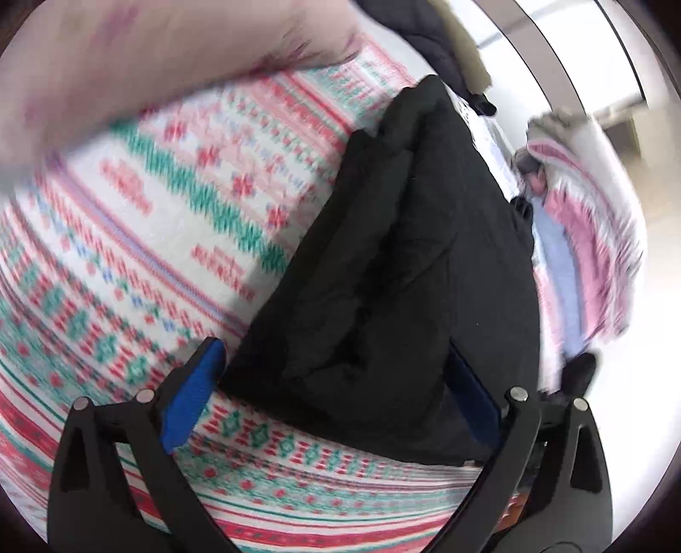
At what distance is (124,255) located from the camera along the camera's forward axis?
8.9 centimetres

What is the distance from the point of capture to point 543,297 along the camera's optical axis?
0.60m

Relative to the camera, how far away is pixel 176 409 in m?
0.06

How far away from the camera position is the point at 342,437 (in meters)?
0.12

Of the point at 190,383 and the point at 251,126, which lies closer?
the point at 190,383

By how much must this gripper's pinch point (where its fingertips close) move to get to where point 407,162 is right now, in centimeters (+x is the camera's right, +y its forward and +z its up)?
(4.9, 1.8, 10.1)

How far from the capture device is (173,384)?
7.1cm

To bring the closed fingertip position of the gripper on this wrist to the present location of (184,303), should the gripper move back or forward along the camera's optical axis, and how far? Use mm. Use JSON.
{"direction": "back", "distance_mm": 27}

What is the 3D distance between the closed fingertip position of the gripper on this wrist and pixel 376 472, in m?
0.11

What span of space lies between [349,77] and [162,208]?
24.7 centimetres

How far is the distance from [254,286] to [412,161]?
0.399ft

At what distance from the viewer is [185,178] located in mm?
114

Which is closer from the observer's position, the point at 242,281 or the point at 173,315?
the point at 173,315

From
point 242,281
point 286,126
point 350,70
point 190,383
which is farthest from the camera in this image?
point 350,70

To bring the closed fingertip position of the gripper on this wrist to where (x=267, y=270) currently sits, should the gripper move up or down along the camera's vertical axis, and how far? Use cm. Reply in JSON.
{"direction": "up", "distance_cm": 3.4}

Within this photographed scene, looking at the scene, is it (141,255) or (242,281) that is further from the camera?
(242,281)

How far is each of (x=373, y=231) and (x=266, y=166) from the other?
0.256 ft

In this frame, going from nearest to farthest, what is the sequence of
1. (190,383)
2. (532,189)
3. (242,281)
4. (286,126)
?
(190,383) → (242,281) → (286,126) → (532,189)

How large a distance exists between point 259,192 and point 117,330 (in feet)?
0.34

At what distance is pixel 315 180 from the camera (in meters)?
0.17

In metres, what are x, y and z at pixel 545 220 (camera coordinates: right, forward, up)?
(0.614, 0.545, 0.138)

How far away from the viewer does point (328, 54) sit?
0.17 metres

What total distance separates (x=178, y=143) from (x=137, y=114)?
0.04 meters

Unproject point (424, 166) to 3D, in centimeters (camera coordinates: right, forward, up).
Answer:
(5.9, 14.5, 6.3)

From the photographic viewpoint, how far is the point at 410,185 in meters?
0.14

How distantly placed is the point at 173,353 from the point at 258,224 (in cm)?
7.9

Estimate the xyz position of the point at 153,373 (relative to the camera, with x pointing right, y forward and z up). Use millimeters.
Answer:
(-75, 87, -45)
